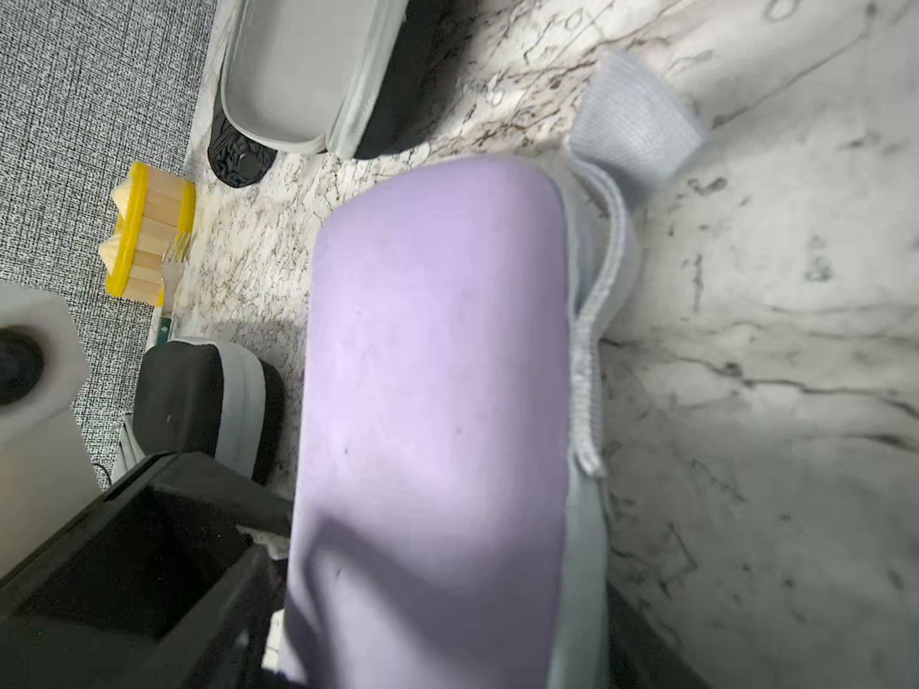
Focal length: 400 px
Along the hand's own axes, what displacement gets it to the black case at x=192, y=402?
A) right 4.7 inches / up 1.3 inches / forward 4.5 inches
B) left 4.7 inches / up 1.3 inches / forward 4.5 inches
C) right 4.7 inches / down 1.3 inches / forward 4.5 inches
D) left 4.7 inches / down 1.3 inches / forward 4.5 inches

D

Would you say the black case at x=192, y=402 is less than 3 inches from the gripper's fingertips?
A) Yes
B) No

B

